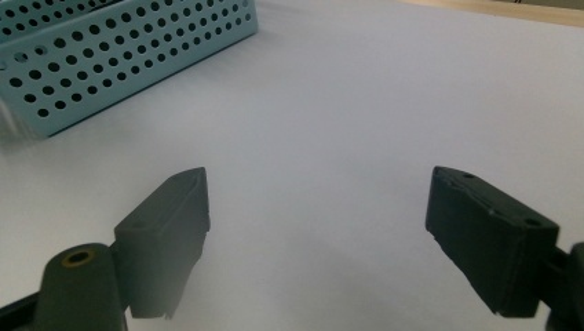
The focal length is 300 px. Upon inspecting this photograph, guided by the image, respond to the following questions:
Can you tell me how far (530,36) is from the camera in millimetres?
291

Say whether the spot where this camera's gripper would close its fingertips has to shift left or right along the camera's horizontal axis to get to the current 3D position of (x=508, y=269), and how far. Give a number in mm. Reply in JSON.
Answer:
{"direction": "right", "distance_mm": 40}

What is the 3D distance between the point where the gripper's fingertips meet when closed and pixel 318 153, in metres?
0.111

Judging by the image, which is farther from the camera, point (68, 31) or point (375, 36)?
point (375, 36)

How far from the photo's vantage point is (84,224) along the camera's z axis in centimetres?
20.4

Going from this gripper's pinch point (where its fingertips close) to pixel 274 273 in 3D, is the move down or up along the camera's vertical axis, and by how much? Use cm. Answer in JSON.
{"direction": "down", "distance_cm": 5.0}

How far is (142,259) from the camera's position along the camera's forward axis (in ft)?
0.212

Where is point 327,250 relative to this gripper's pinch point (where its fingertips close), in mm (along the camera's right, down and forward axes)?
(11, 39, 56)

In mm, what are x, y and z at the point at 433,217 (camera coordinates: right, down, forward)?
(45, 16, 95)

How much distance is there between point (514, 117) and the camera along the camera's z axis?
21.9cm

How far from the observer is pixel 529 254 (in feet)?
0.213

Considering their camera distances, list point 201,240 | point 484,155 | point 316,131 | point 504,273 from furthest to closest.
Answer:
point 316,131 → point 484,155 → point 201,240 → point 504,273

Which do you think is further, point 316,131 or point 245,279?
point 316,131

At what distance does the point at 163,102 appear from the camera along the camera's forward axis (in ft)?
0.983

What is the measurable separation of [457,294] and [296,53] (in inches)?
11.07

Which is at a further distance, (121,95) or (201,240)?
(121,95)

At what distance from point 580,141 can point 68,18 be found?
0.554 meters

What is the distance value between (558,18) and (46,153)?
54.5 centimetres

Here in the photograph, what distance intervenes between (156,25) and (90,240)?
21.2 centimetres

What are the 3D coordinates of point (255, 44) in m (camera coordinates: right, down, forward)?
(-0.043, -0.149, 0.365)

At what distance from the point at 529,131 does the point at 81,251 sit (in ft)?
0.854

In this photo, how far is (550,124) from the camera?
0.209 metres

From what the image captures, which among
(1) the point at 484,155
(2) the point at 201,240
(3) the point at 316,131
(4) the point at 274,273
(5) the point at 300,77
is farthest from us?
(5) the point at 300,77

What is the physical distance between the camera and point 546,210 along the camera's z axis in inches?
6.52

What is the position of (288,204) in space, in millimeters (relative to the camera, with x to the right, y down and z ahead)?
(-1, 25, 193)

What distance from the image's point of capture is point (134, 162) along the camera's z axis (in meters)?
0.244

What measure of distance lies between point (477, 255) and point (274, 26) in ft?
1.275
